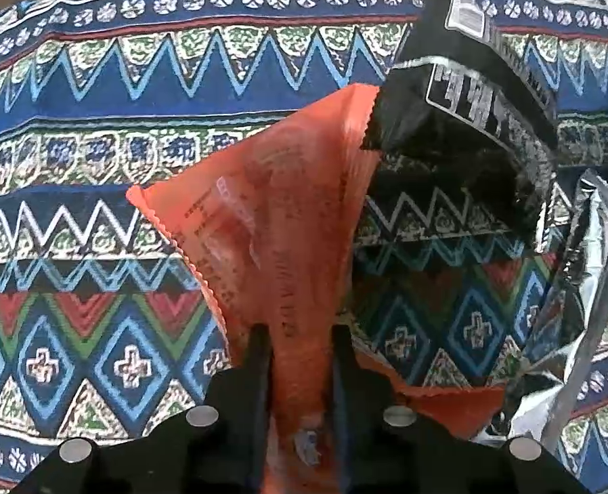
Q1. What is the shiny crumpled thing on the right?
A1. It looks like a silver foil wrapper.

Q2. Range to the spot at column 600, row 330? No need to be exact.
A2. Around 15 cm

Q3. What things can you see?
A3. I can see an orange wrapper, a black wrapper, a silver wrapper, a patterned cloth and dark gripper fingers.

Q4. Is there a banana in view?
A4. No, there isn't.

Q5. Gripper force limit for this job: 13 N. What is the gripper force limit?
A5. The gripper force limit is 13 N.

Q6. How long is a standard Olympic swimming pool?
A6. An Olympic swimming pool is 50 metres long.

